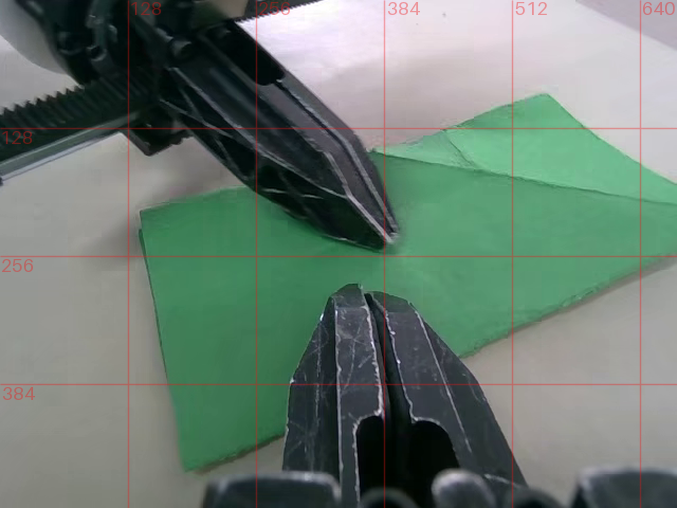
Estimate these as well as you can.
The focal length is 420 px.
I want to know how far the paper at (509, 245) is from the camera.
It's about 11.6 cm away.
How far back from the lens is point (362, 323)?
7.4 cm from the camera.
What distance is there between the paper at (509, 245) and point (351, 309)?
That's roughly 6.1 cm.
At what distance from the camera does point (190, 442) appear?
Around 9.1 cm.
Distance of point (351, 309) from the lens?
Roughly 7.8 cm from the viewpoint.
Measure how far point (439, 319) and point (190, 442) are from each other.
Best guess: 6.5 cm.
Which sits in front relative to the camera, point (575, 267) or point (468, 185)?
point (575, 267)
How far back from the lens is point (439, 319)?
Around 10.4 cm.
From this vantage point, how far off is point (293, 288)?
11.3 cm from the camera.
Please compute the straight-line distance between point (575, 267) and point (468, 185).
It comes to 4.1 cm.
